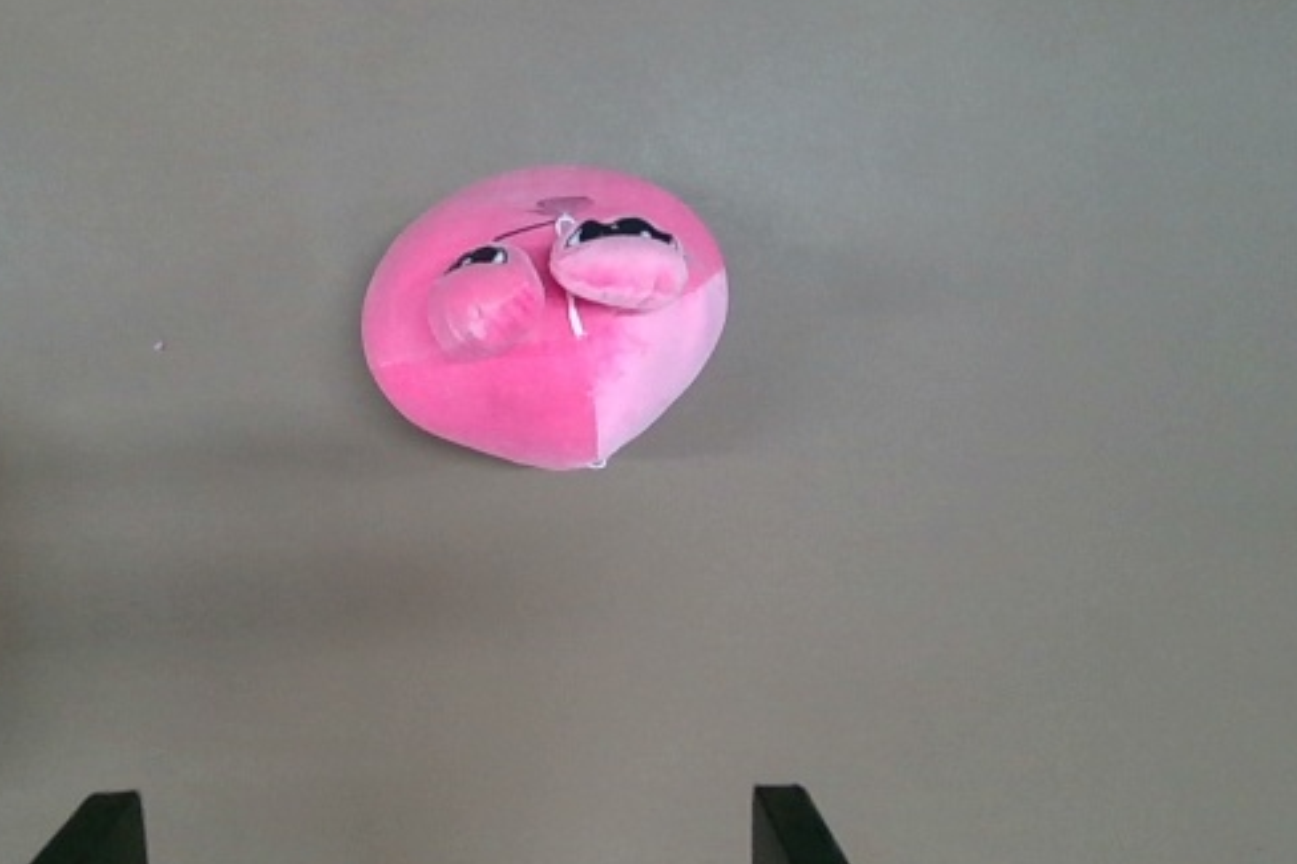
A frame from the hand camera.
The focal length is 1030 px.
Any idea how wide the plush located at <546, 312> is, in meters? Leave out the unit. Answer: 0.170
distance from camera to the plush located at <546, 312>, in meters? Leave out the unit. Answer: 0.448
